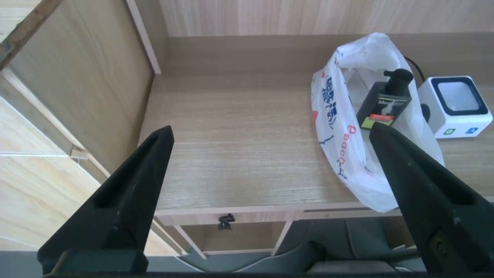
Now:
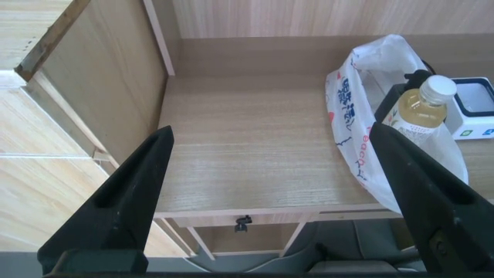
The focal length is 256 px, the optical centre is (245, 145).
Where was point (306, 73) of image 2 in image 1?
[293, 72]
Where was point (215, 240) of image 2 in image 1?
[207, 239]
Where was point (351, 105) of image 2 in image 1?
[333, 103]
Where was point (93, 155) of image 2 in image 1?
[70, 153]
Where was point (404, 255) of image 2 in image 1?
[395, 253]
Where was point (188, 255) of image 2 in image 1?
[179, 253]
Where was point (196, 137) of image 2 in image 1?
[180, 136]
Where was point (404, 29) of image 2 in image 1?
[392, 28]
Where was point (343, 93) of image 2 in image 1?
[326, 91]
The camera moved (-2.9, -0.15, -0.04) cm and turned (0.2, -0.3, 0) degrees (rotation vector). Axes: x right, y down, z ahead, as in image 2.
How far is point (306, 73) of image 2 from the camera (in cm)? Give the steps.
In image 1: (293, 72)
Lens distortion: small
With the camera's turn undone = (293, 72) rotated by (-0.2, 0.3, 0) degrees = (294, 73)
Shift in x = 294 − 306 = -12 px
Pixels from centre = 294 − 245 = 49 px
Depth = (focal length × move right − pixels from centre × move ahead) ÷ shift = (256 × (-2.9) − 49 × (-0.04)) ÷ (-12) = (-742.4 − (-1.96)) ÷ (-12) = -740.44 ÷ (-12) = 61.7 cm
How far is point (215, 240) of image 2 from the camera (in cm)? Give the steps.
In image 1: (207, 239)
Lens distortion: small
With the camera's turn undone = (207, 239) rotated by (-0.2, 0.3, 0) degrees = (208, 240)
Shift in x = 208 − 215 = -7 px, too small to triangulate
Estimated depth ≈ 97.3 cm
